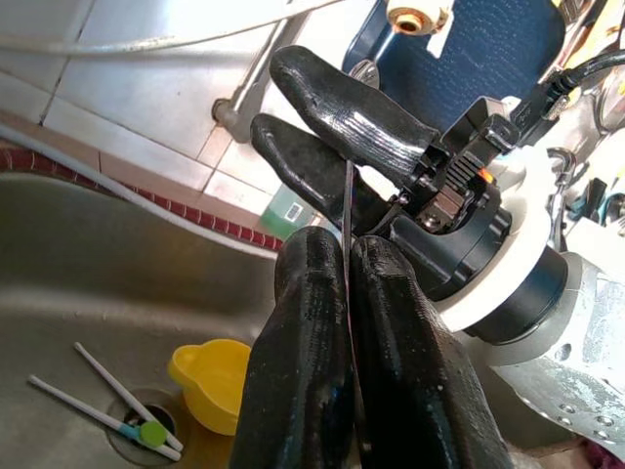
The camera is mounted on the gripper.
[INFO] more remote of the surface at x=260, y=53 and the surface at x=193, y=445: surface at x=260, y=53
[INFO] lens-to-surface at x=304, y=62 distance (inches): 5.5
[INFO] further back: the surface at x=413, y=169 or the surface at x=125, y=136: surface at x=125, y=136
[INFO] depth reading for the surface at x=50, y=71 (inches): 15.3
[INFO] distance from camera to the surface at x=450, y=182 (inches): 5.3
